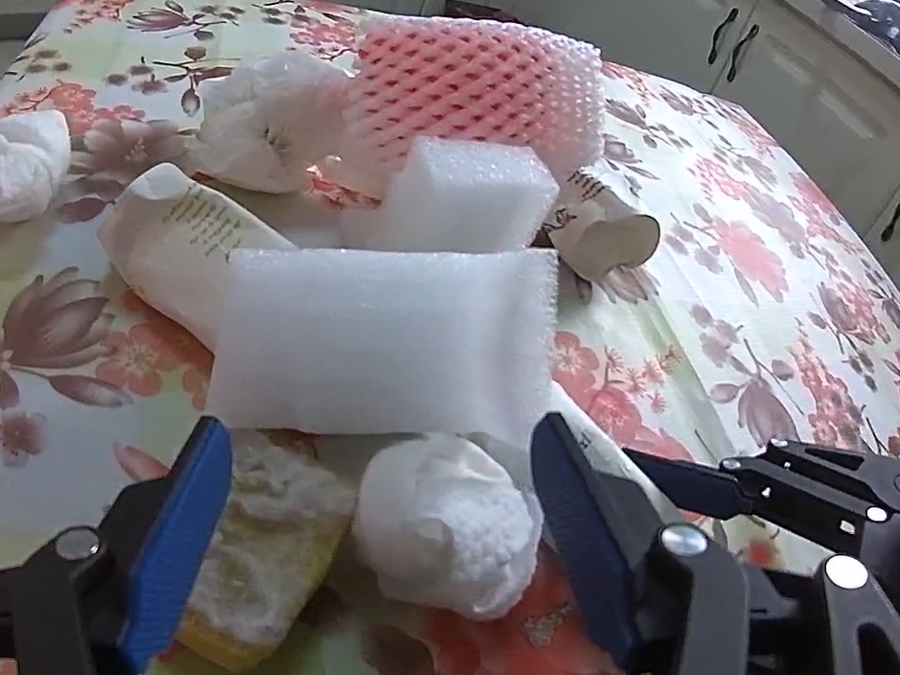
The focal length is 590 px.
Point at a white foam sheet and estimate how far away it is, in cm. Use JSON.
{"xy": [346, 343], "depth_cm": 15.5}
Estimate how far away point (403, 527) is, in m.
0.133
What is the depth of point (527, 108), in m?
0.235
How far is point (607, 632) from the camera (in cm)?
7.0
